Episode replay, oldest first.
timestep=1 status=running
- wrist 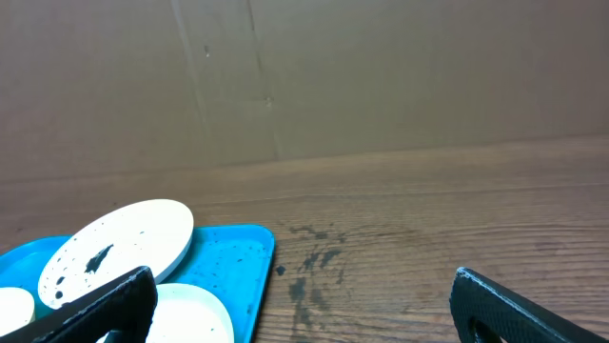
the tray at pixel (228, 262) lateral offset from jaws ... left: 3.6 inches
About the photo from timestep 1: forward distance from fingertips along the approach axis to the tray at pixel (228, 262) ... 8.8 inches
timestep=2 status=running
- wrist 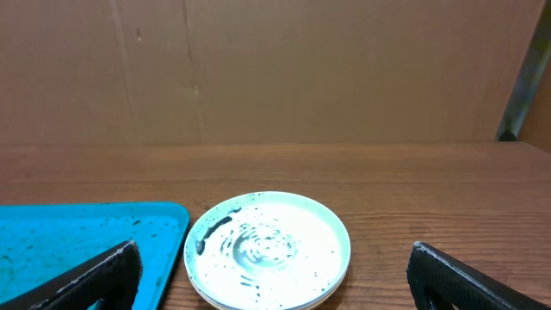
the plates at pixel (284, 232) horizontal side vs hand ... right
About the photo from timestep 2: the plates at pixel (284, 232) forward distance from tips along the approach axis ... 8.0 inches
